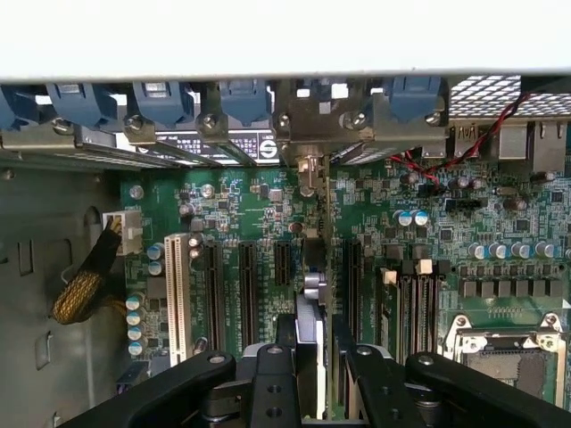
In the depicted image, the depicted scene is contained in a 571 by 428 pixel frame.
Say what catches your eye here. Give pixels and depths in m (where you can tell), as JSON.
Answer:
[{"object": "yellow-sleeved cable", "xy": [85, 285]}, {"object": "green motherboard", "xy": [268, 205], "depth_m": 0.207}, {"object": "gpu", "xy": [311, 268]}]

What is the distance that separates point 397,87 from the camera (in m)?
0.08

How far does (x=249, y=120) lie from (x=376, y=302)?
15.9 centimetres

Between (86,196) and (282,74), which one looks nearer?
(282,74)

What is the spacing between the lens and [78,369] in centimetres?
17.5

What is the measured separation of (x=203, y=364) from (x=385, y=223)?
142 millimetres

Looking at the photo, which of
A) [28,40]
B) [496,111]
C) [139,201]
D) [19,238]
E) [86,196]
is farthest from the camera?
[139,201]

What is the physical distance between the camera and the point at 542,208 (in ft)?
0.68

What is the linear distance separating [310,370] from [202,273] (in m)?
0.10

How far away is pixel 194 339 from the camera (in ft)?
0.69

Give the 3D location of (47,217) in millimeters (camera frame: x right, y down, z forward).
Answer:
(-106, 0, 155)

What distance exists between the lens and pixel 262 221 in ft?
0.68

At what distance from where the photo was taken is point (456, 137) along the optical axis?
18.7 cm

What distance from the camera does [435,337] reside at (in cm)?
21.0

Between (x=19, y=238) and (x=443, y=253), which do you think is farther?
(x=443, y=253)

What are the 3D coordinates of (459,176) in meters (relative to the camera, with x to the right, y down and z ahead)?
(0.102, -0.025, 0.204)

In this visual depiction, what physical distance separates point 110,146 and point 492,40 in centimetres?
10.8

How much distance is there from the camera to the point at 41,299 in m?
0.15
